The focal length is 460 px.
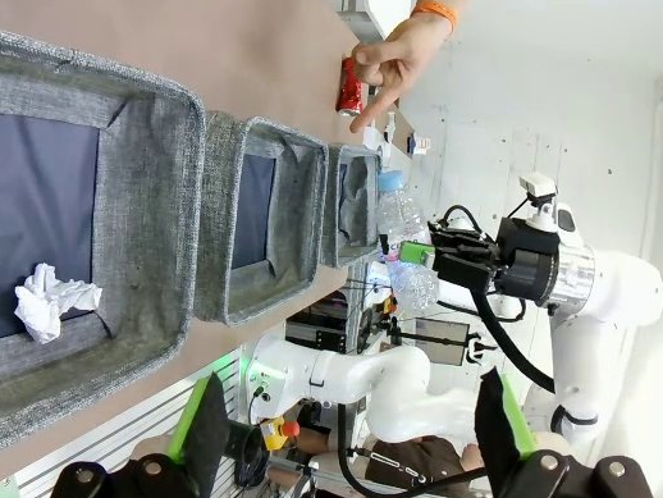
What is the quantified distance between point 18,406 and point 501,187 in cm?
345.8

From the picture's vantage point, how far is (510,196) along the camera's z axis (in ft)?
10.811

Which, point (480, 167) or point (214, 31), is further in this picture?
point (480, 167)

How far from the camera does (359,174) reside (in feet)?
3.332

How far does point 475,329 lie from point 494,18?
6.799ft

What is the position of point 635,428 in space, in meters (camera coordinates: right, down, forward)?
(2.101, 1.213, 2.536)

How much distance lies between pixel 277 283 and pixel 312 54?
404mm

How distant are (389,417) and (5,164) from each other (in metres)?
0.816

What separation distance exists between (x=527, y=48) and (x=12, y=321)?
3628mm

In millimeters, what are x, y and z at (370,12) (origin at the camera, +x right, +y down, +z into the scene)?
(102, -618, 1099)

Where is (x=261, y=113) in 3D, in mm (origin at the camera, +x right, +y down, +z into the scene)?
(-98, -191, 630)

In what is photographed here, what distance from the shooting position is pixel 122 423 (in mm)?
617

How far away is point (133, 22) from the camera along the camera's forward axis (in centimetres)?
36.3

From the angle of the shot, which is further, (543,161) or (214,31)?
(543,161)

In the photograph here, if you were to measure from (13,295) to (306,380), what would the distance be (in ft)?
2.529

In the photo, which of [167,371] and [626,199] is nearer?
[167,371]

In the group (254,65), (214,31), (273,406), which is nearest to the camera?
(214,31)

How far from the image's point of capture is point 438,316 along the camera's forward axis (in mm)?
2545

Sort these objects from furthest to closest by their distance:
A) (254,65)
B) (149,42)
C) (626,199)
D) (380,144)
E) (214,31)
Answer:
(626,199), (380,144), (254,65), (214,31), (149,42)

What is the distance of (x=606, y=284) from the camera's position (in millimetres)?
482

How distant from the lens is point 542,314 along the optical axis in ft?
10.532

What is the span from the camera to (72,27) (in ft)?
0.978

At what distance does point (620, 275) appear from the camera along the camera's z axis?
480 mm
